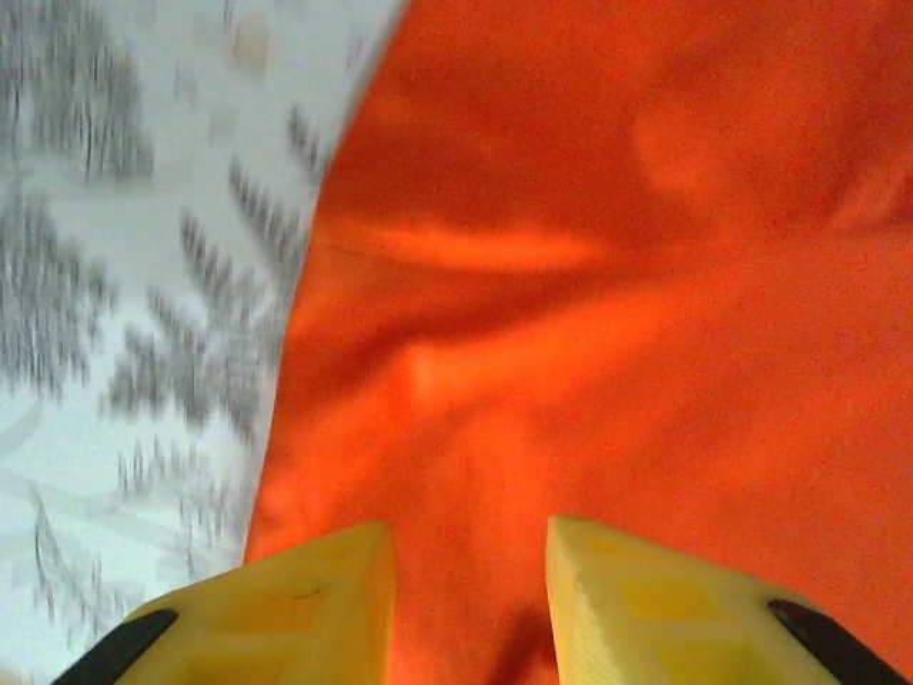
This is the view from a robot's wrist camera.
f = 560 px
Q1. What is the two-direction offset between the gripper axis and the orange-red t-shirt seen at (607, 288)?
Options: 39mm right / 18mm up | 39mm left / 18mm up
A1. 39mm right / 18mm up

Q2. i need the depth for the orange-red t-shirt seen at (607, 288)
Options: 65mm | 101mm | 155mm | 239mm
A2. 155mm

